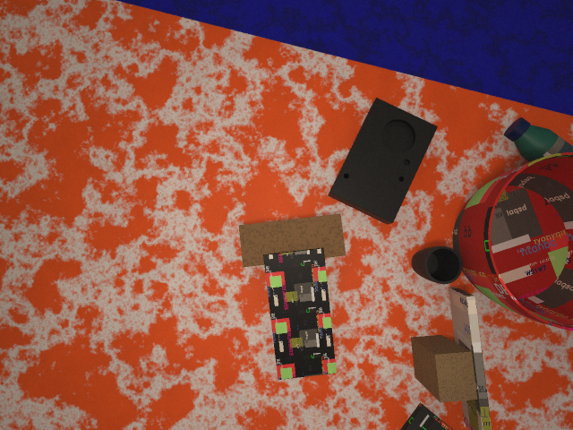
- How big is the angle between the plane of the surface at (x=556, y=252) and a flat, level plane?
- 0°
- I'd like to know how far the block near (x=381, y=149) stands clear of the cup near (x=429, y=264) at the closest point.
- 2.0 inches
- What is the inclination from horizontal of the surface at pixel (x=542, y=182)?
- 76°
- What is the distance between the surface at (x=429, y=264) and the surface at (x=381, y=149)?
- 6.6 inches
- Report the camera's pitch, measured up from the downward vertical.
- 5°
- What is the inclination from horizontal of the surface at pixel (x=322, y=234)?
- 0°
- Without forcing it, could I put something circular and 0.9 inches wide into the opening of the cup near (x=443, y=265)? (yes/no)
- yes
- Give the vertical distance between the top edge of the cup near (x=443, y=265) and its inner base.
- 2.1 inches
